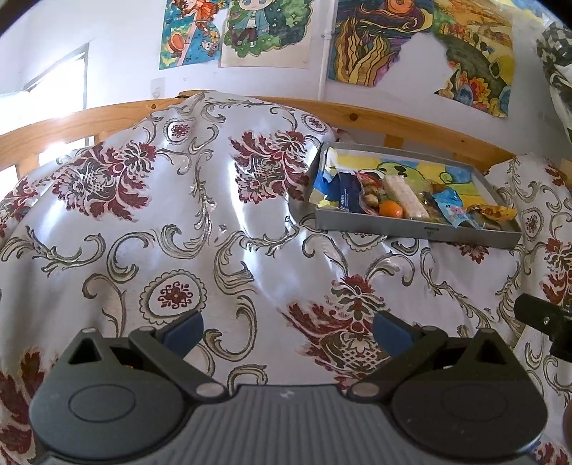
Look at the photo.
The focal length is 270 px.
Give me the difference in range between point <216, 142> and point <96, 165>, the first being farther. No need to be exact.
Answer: 4 inches.
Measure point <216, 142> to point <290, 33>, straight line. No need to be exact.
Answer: 18 inches.
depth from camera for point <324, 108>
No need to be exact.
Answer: 22 inches.
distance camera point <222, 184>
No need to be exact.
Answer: 14 inches.
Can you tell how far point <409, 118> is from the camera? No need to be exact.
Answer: 21 inches.
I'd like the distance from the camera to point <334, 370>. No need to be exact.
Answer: 7 inches.
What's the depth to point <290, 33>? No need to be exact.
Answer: 21 inches.
